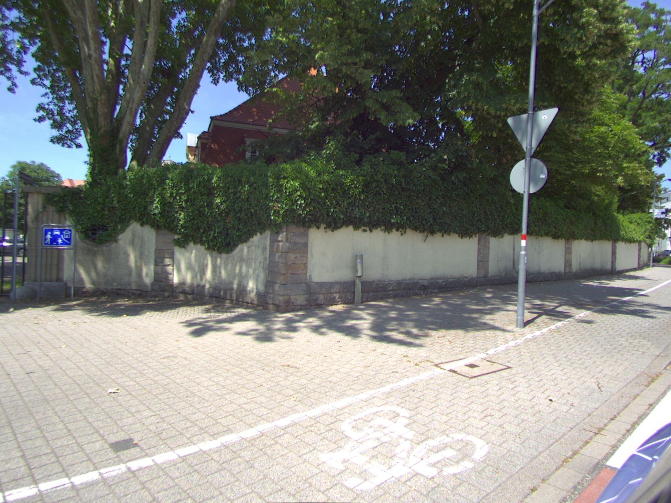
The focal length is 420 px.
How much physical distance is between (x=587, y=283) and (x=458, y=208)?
6197 millimetres

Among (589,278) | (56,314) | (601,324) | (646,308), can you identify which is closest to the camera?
(601,324)

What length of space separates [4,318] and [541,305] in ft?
35.5

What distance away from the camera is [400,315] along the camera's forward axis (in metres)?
8.16

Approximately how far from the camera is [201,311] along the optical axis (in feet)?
27.8

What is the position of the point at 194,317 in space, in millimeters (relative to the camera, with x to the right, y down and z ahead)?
(-2684, 1204, 7793)

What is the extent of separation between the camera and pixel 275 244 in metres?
8.71

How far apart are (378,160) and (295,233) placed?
2.77 m

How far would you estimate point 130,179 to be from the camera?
10.9 m

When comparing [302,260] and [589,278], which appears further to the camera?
[589,278]

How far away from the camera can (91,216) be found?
10794mm

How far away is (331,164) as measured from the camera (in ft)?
30.4

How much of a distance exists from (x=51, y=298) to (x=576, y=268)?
1776 centimetres

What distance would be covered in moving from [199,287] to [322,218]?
3.81 metres

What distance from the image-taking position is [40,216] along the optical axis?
10.6 m

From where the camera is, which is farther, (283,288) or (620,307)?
(620,307)

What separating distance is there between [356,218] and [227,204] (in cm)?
304

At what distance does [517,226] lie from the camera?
13.2 meters

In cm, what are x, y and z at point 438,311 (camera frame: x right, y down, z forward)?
(207, 116, 855)

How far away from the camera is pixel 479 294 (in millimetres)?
10819

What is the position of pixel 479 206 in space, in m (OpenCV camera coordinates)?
(3.94, -1.20, 11.70)

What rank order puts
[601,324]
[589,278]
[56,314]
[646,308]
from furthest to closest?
[589,278]
[646,308]
[56,314]
[601,324]
